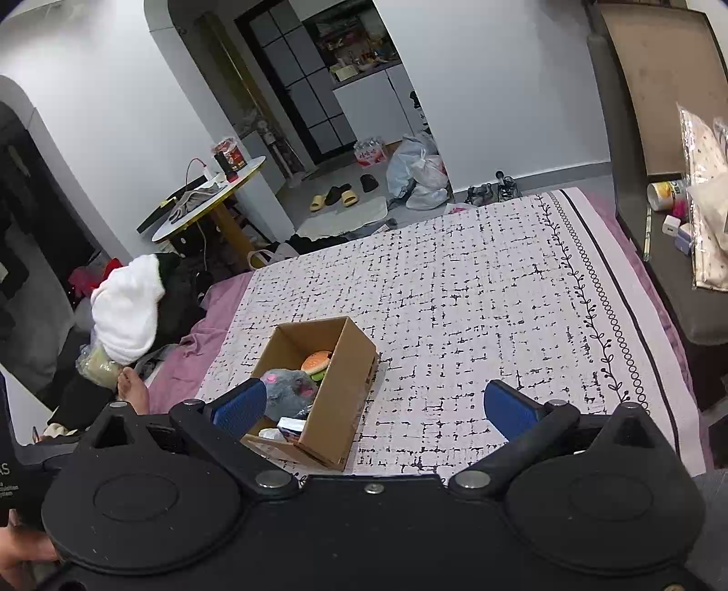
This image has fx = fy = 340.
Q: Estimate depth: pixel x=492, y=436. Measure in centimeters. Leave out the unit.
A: 38.0
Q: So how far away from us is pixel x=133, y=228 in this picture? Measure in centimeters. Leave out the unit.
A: 157.0
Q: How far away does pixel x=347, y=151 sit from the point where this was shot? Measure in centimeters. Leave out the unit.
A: 339.6
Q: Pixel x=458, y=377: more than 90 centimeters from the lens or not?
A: No.
